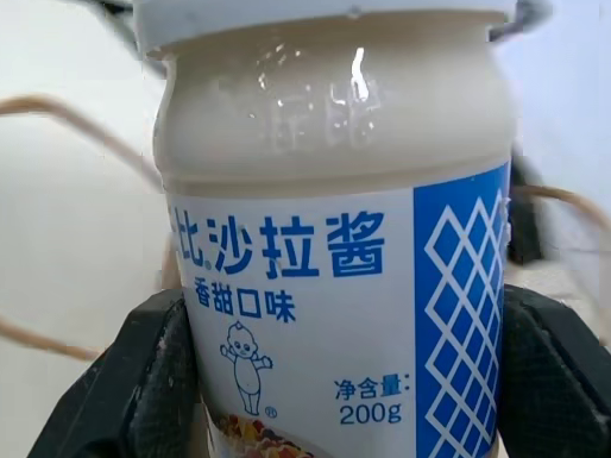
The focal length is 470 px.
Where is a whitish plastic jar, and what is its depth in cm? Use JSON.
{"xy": [335, 126], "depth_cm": 5.7}
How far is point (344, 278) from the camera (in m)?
0.061
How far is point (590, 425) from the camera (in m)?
0.059
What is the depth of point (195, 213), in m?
0.067
